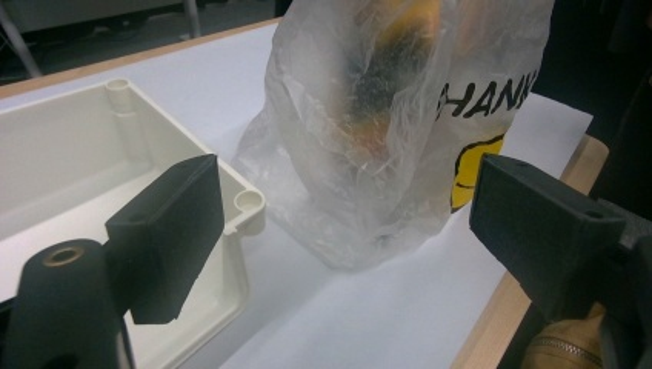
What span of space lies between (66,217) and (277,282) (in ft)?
0.60

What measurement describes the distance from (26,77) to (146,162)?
5.517 feet

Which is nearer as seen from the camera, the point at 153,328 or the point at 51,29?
the point at 153,328

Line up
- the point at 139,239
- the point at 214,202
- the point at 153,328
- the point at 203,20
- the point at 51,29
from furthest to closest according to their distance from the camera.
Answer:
1. the point at 203,20
2. the point at 51,29
3. the point at 153,328
4. the point at 214,202
5. the point at 139,239

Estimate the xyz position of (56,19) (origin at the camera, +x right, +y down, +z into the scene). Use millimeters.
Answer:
(-1134, -696, 1393)

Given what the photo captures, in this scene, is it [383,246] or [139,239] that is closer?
[139,239]

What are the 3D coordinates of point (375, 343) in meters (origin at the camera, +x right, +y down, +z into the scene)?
(0.035, 0.111, 0.233)

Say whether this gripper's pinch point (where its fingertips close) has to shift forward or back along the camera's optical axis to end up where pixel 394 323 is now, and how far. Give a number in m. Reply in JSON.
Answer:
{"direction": "forward", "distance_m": 0.136}

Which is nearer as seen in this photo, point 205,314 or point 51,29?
point 205,314

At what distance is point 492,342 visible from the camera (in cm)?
24.4

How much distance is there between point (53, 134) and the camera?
0.862 feet

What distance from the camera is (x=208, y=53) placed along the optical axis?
1.640ft

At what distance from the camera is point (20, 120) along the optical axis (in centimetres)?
24.3

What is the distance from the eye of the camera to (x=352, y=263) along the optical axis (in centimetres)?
27.4

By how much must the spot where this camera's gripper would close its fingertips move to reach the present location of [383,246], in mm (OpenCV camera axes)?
(42, 55, 161)

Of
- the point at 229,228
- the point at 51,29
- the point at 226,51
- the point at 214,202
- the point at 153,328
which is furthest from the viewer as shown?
the point at 51,29

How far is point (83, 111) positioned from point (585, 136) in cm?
59.0

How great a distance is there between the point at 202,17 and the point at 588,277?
2.47 m

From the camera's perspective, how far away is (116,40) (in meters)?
1.82

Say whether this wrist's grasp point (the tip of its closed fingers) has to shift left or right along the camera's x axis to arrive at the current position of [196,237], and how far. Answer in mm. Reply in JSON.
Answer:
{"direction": "left", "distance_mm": 38}

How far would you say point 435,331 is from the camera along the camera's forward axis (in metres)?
0.24

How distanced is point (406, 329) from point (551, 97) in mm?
479

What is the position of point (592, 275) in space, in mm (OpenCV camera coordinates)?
(58, 20, 72)

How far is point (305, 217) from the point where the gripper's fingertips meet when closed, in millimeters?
179

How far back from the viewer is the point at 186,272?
3.23 inches

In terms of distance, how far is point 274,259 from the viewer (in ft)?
0.89

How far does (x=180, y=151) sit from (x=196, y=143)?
1.28 inches
